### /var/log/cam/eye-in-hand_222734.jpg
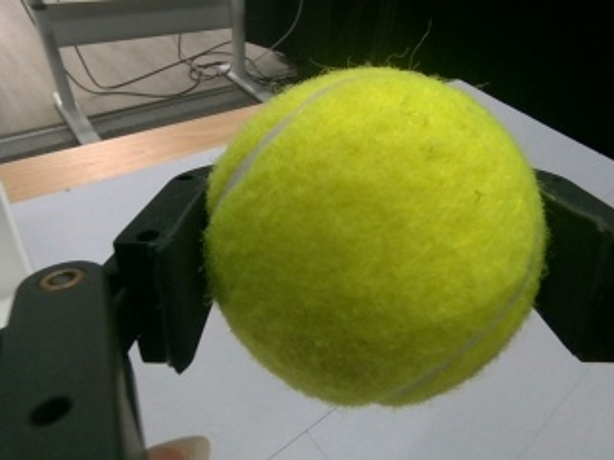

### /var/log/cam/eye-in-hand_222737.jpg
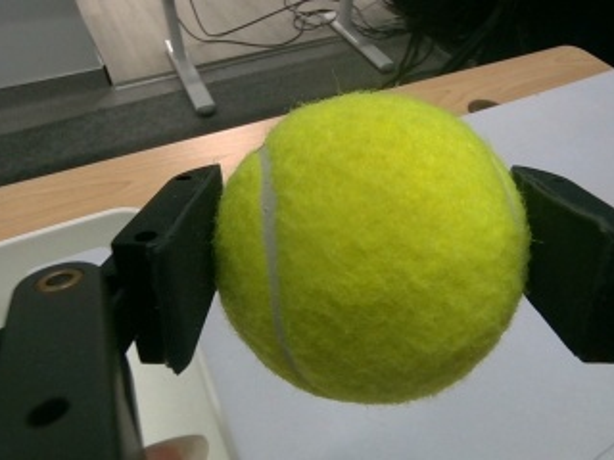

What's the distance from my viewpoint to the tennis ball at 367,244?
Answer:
It's about 3.0 inches away.
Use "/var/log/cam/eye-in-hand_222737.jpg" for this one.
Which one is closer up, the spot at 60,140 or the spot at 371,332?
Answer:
The spot at 371,332 is in front.
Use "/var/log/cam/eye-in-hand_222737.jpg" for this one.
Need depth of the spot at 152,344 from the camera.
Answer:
Roughly 3.3 inches from the viewpoint.
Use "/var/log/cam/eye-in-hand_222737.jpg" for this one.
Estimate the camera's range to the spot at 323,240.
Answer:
About 3.1 inches from the camera.
